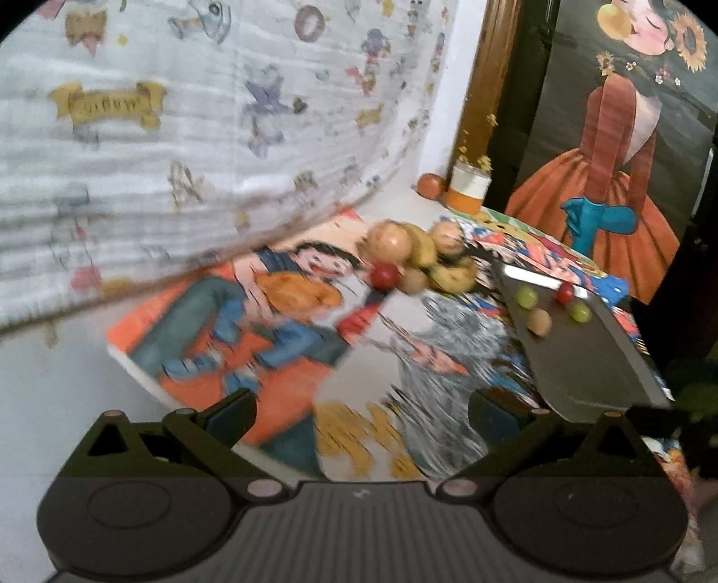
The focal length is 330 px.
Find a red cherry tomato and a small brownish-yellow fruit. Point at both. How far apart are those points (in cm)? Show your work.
Red cherry tomato: at (385, 278), depth: about 32.1 cm
Small brownish-yellow fruit: at (415, 280), depth: about 32.2 cm
Gap in the image plane: about 3.0 cm
Depth gap = 32.2 - 32.1 = 0.1 cm
Total distance = sqrt(gap in the image plane^2 + depth gap^2) = sqrt(3.0^2 + 0.1^2) = 3.0 cm
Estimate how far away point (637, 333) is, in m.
0.385
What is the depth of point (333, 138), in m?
0.305
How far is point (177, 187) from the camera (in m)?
0.179
